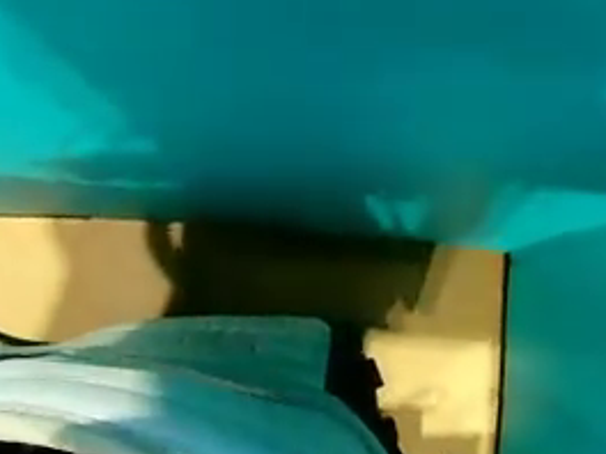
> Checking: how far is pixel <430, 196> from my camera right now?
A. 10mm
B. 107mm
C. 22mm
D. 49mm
B
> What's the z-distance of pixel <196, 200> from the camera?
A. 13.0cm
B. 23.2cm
A
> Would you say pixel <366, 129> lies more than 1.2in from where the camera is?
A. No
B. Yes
B
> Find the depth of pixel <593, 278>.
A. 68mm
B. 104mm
B
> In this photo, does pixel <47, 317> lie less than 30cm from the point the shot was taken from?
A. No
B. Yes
B
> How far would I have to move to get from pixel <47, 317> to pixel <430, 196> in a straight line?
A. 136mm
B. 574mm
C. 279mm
A
